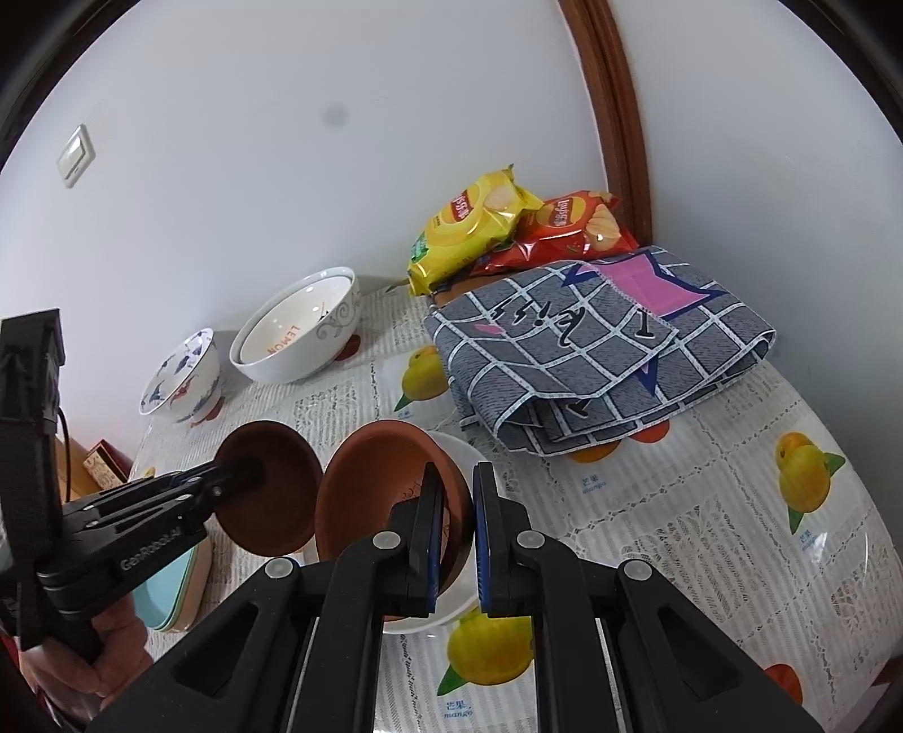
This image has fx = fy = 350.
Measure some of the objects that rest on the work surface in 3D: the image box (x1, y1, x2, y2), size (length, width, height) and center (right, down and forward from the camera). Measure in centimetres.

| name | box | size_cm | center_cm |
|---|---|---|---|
| gray checkered cloth | [424, 247, 775, 456] | [25.8, 16.7, 6.5] | [11.8, -3.0, 26.0] |

